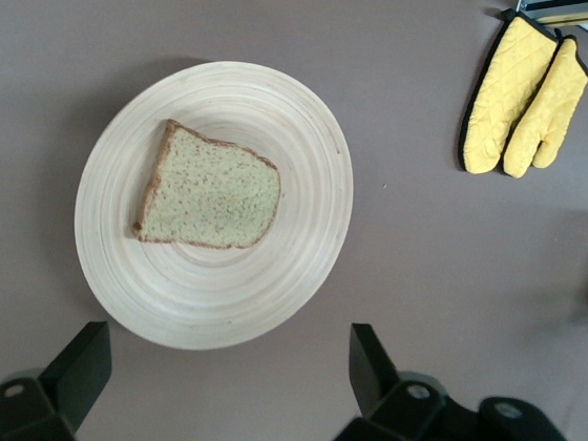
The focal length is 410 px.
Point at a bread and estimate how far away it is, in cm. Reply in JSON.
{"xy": [209, 189], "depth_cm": 40.9}
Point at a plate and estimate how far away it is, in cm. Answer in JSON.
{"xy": [231, 293], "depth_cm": 46.5}
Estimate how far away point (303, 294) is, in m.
0.49
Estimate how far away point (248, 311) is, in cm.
47.1
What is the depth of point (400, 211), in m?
0.59
